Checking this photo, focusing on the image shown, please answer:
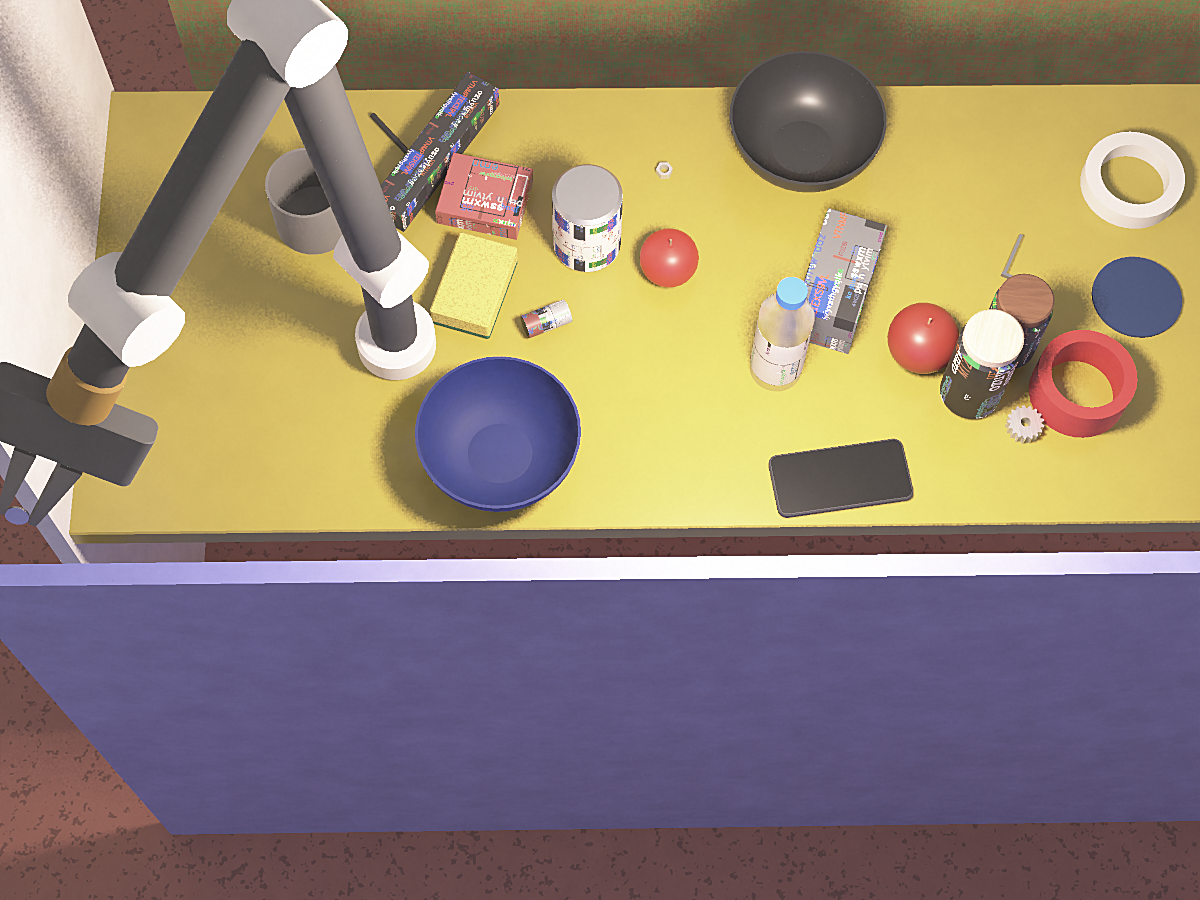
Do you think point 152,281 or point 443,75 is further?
point 443,75

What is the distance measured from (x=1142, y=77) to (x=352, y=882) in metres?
1.593

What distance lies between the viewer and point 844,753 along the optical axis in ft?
7.535

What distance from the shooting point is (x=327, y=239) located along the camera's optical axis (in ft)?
7.026

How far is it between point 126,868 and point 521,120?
1134 millimetres

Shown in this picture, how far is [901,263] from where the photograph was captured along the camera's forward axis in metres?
2.167

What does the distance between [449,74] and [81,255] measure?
88.2cm

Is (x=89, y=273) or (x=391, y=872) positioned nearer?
(x=89, y=273)

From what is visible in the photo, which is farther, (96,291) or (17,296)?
(17,296)

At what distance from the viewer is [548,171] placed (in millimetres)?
2208

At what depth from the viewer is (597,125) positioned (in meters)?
2.232

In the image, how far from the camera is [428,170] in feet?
7.108

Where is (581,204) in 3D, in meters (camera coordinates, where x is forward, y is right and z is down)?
(2.065, -0.019, -0.255)

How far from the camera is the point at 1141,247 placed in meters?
2.178

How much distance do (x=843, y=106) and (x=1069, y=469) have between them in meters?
0.483

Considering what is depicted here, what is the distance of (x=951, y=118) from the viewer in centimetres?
224.1

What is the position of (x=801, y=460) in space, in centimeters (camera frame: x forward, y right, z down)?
(206.5, 21.0, 1.1)
